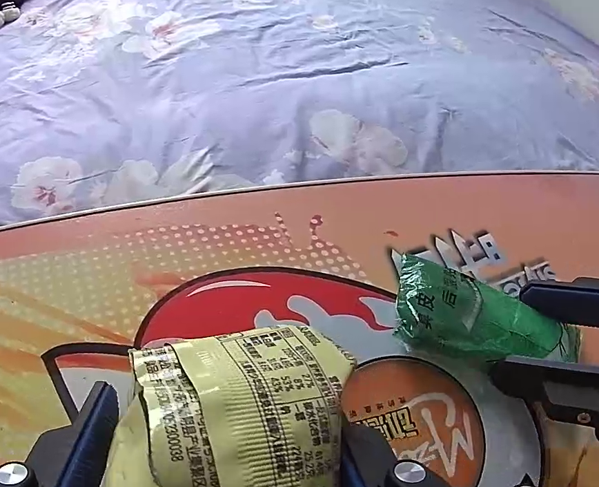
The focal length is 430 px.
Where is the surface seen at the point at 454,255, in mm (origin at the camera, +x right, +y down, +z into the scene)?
(67, 4, 173)

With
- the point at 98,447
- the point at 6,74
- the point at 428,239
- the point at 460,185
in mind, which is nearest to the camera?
the point at 98,447

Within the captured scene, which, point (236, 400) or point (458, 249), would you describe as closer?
point (236, 400)

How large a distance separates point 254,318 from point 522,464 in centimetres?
11.3

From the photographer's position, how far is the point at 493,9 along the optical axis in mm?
1070

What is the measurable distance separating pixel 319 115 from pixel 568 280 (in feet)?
1.595

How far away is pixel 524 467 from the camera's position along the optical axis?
0.400ft

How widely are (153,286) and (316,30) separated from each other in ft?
2.594

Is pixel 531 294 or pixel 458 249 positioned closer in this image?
pixel 531 294

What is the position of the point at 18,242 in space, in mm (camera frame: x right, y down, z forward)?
(-110, -2, 141)

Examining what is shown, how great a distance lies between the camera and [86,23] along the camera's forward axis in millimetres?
729

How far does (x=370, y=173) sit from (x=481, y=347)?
0.440 meters

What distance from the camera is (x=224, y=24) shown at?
2.488ft

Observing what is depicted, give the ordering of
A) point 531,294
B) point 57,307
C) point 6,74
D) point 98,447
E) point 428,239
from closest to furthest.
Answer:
point 98,447 < point 57,307 < point 531,294 < point 428,239 < point 6,74

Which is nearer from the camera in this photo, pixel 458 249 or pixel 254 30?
pixel 458 249

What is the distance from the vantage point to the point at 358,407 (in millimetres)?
127

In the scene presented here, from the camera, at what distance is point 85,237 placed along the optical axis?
5.82 inches

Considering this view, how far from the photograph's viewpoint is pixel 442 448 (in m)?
0.123

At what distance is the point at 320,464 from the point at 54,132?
60.2 centimetres

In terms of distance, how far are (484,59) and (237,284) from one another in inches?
37.24

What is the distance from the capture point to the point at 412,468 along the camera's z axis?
0.078m

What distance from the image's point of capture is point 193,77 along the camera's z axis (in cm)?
64.3

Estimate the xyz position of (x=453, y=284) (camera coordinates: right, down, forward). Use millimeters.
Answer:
(57, 14, 148)
